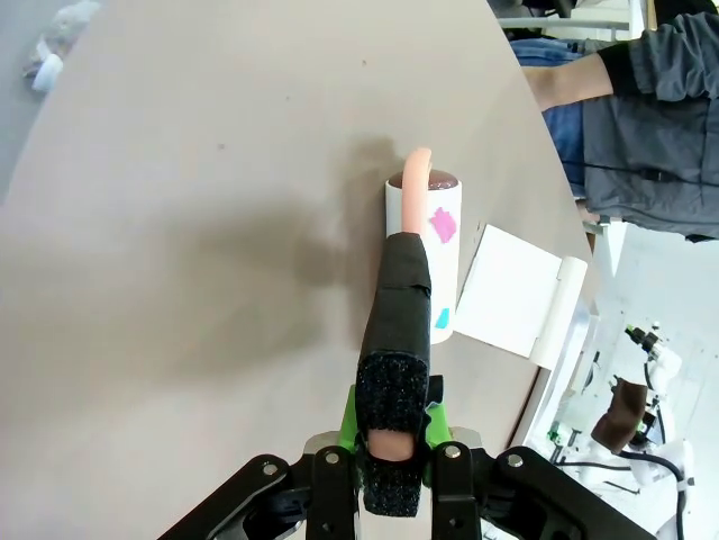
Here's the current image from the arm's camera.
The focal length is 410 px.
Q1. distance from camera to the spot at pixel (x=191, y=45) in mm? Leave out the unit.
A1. 136

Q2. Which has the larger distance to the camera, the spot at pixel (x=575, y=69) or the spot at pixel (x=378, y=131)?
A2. spot at pixel (x=575, y=69)

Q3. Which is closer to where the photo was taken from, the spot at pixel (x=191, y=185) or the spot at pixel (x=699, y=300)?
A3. spot at pixel (x=191, y=185)

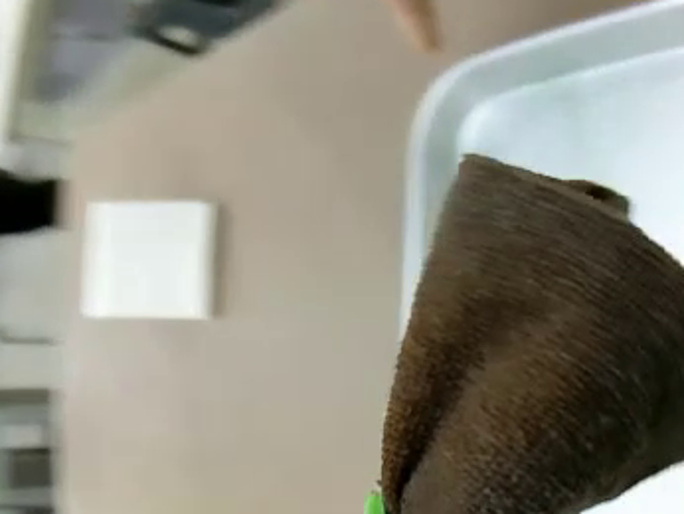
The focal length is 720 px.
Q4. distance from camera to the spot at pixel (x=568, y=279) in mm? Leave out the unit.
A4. 116

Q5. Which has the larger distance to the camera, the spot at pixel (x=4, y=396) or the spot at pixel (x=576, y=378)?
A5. spot at pixel (x=4, y=396)

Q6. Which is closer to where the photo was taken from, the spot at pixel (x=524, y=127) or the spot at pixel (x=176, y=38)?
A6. spot at pixel (x=524, y=127)

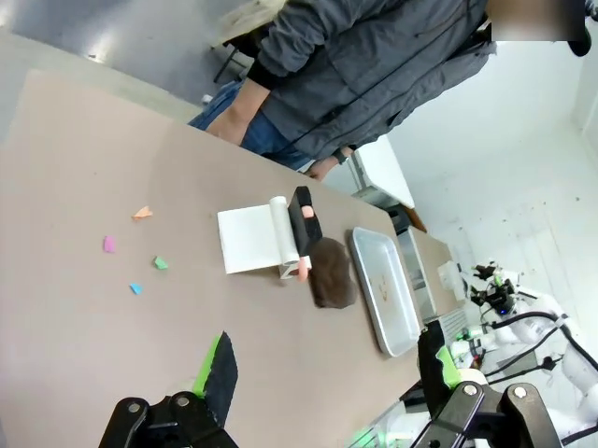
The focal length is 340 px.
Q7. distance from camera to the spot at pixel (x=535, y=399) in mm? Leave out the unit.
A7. 70

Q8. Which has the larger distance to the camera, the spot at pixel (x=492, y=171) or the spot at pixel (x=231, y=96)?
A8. spot at pixel (x=492, y=171)

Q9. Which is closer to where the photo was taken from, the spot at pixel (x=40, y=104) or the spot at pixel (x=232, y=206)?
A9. spot at pixel (x=40, y=104)

